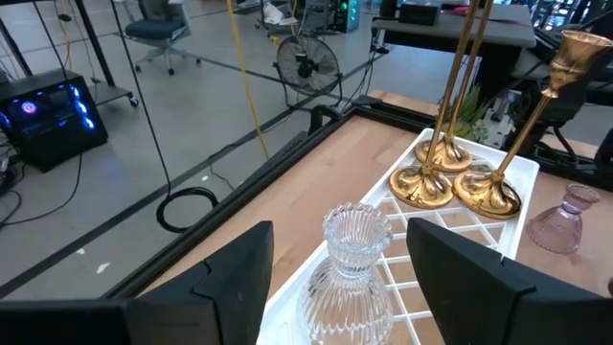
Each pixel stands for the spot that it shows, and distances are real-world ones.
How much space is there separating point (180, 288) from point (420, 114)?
77.3 centimetres

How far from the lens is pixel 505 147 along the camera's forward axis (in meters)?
0.65

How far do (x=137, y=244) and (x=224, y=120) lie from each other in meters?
1.29

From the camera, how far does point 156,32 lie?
9.945ft

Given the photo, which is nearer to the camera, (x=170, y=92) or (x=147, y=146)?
(x=147, y=146)

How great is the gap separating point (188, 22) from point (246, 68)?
0.78 m

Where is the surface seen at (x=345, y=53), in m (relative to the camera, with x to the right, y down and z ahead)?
(0.449, -1.522, 3.846)

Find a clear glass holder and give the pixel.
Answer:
[353,264]

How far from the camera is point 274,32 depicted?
4.42 metres

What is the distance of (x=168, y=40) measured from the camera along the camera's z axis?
10.283ft

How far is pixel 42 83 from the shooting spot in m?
1.82

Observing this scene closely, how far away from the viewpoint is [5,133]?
5.920 feet

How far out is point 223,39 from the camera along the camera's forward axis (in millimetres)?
4241

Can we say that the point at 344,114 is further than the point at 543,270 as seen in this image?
Yes

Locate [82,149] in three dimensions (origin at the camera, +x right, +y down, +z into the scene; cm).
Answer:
(-153.4, -18.1, 208.3)

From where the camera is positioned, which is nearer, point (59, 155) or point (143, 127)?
point (59, 155)

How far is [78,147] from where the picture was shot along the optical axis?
205.8 centimetres

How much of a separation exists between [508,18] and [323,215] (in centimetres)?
99.6
